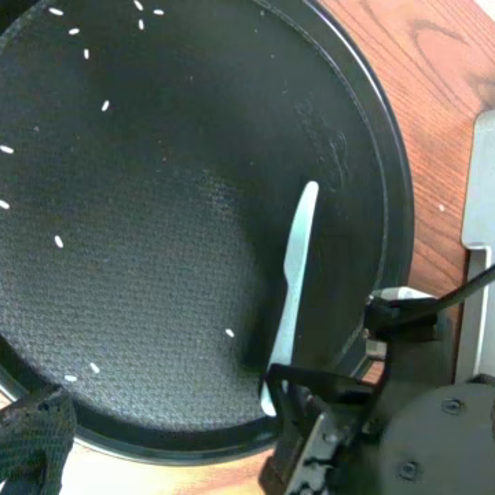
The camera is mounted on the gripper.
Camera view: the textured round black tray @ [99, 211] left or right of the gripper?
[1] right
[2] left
2
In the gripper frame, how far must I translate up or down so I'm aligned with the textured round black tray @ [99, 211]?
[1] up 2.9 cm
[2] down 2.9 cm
2
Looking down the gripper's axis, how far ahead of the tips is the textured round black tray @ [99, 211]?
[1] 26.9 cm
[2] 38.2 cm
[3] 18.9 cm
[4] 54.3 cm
3
